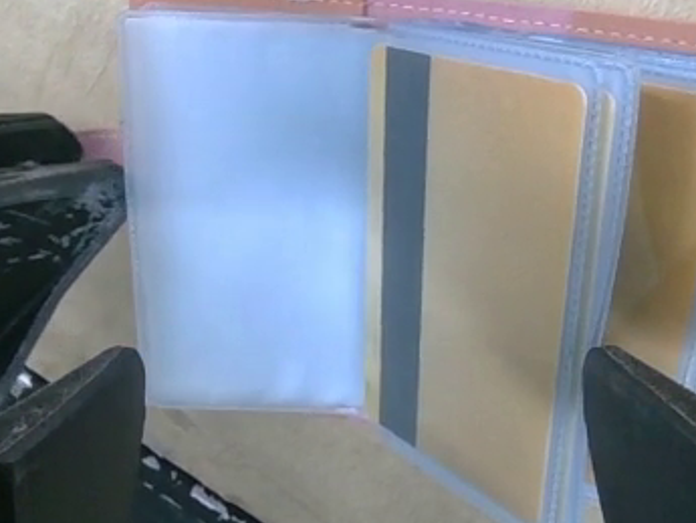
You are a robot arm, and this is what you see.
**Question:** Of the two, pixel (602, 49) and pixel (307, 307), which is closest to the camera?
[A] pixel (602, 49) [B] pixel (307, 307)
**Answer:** [A] pixel (602, 49)

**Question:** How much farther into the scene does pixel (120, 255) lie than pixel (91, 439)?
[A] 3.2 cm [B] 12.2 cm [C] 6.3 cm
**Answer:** [B] 12.2 cm

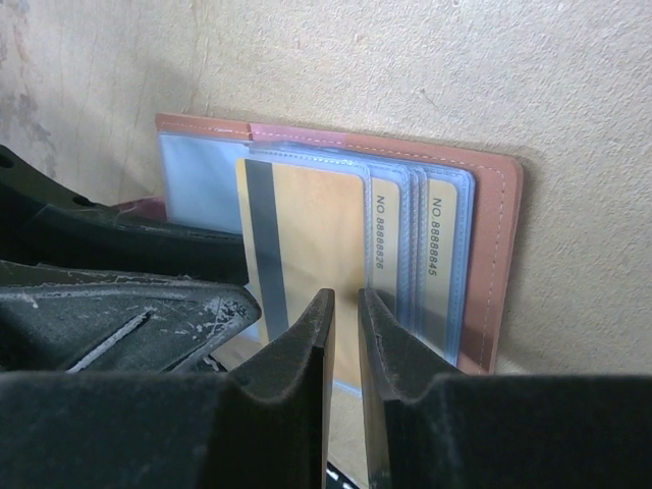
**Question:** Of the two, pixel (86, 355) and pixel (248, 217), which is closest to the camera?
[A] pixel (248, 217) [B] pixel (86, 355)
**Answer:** [B] pixel (86, 355)

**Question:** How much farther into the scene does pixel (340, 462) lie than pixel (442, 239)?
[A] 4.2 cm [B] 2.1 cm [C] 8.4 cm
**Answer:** [C] 8.4 cm

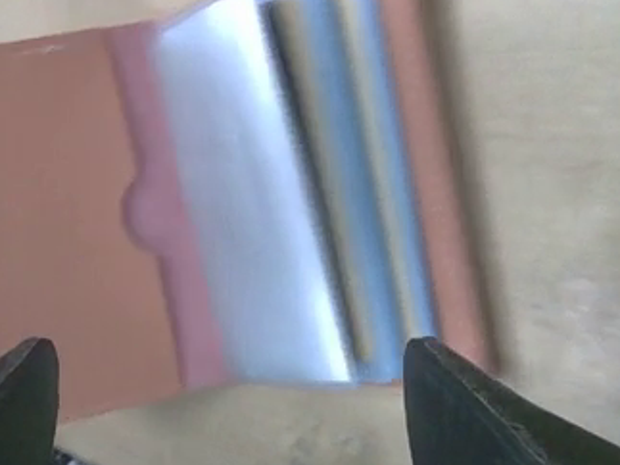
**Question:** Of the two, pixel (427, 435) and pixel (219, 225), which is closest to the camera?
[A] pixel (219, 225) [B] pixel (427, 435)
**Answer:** [B] pixel (427, 435)

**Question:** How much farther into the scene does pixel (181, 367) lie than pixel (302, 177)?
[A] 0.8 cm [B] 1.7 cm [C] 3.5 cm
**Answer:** [C] 3.5 cm

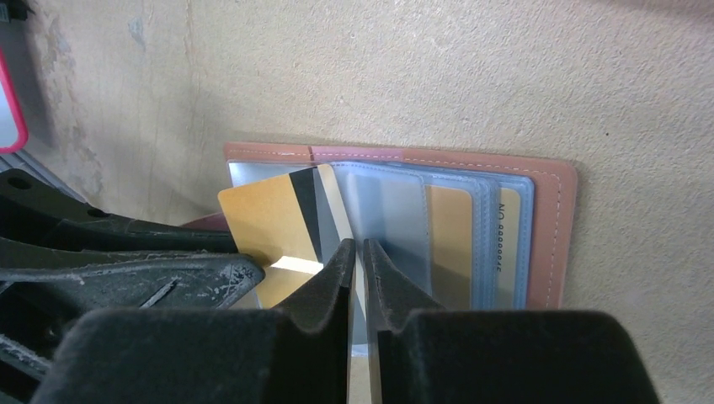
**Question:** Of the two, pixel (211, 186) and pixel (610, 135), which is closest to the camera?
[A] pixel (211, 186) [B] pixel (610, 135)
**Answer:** [B] pixel (610, 135)

